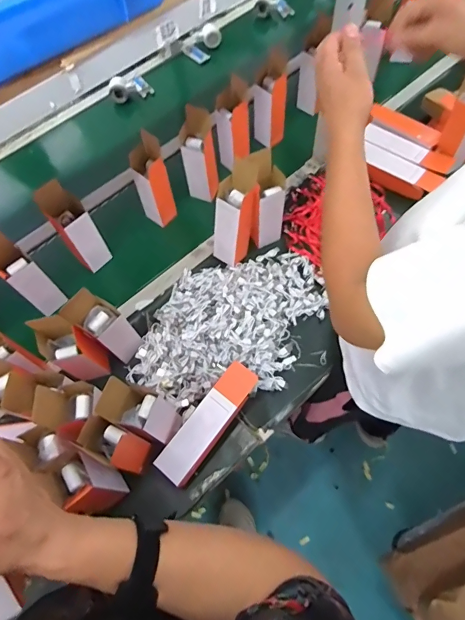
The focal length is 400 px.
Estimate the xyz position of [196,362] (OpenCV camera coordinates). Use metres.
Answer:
(-0.074, 0.108, 0.837)

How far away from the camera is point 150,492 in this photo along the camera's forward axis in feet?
2.49

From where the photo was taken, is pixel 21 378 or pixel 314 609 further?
pixel 21 378

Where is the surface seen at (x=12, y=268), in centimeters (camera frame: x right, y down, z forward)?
(-45.5, -8.6, 82.7)

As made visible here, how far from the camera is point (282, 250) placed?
99.0 centimetres

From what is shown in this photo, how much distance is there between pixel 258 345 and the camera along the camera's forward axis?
83.7cm

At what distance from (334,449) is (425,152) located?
1020 mm

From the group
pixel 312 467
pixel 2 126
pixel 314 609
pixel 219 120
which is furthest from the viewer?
pixel 312 467

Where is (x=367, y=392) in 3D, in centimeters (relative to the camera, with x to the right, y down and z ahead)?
(23.9, 14.5, 71.4)

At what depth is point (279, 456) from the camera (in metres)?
1.51

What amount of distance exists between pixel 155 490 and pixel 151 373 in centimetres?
22.4

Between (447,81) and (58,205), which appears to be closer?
(58,205)

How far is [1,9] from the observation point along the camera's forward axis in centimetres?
40.7

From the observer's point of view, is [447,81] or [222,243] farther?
[447,81]

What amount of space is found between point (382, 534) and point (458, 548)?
55.2cm

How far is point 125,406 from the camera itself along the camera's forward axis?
0.69m

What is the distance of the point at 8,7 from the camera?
0.41 metres

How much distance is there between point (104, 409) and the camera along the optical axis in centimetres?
66.4

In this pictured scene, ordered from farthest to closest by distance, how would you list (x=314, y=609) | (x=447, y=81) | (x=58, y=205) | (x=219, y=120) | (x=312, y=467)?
(x=312, y=467) → (x=447, y=81) → (x=219, y=120) → (x=58, y=205) → (x=314, y=609)

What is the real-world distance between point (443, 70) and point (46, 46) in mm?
1224

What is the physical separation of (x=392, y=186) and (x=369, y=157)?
0.11 meters

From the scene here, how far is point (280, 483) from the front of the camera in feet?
4.81

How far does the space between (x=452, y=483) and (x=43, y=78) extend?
58.85 inches
